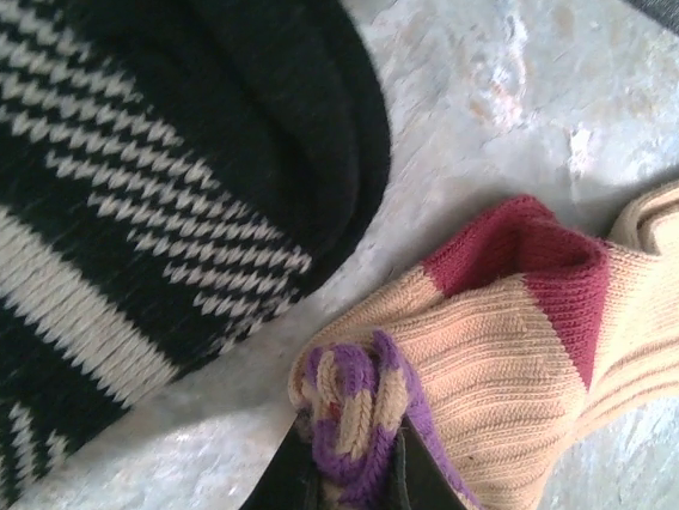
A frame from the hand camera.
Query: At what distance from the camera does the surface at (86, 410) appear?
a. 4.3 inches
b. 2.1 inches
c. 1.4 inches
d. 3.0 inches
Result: d
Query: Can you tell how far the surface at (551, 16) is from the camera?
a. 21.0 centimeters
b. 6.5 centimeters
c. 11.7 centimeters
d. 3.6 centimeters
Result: c
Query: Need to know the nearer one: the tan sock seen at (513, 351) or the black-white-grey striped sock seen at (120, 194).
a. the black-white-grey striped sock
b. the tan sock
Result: a
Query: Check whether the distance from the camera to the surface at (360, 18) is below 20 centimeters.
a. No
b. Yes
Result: b
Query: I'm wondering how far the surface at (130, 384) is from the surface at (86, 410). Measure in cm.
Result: 0.8 centimeters
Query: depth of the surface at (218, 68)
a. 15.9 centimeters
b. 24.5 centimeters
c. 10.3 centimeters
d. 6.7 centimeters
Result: d
